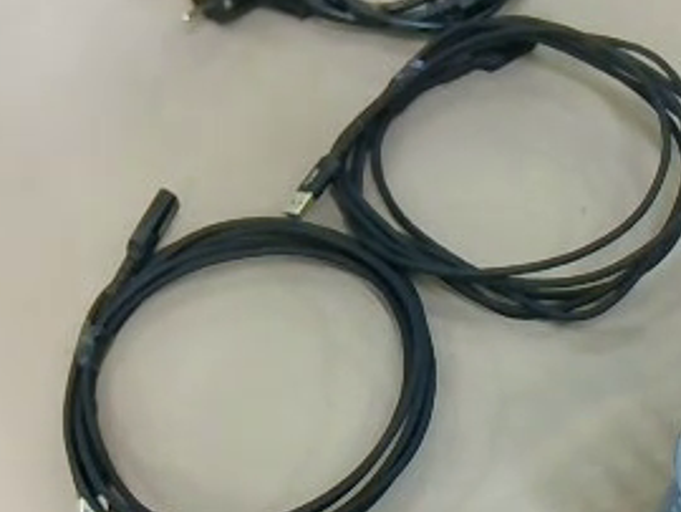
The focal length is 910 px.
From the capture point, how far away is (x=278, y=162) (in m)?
0.457

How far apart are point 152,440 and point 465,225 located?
175mm

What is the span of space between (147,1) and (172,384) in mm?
243

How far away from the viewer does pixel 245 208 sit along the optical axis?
447 mm

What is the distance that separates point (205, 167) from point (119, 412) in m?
0.132

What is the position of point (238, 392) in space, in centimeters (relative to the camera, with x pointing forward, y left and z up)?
(40.2, 4.6, -6.0)

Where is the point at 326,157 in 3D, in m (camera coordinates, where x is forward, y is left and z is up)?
(0.437, 0.007, 0.047)

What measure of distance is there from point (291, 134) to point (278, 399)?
0.462 ft

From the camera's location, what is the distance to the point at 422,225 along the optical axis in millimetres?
431

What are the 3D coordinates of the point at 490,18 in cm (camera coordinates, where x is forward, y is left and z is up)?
(46.1, -7.5, 12.4)

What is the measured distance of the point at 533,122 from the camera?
0.452m

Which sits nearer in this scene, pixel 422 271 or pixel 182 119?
pixel 422 271

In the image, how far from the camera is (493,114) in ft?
1.499

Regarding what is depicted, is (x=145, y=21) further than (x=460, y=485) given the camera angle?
Yes

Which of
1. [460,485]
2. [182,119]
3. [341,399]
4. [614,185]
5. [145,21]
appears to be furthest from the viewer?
[145,21]

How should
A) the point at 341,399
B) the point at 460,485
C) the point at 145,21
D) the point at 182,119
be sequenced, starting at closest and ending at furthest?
the point at 460,485, the point at 341,399, the point at 182,119, the point at 145,21

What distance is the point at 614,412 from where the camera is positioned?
0.378 metres

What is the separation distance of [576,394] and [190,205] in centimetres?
20.8

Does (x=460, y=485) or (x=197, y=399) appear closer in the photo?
(x=460, y=485)

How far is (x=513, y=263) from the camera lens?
0.418 m

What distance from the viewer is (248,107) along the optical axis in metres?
0.476

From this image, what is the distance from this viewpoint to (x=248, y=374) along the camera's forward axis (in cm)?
40.6

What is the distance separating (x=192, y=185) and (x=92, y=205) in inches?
2.13
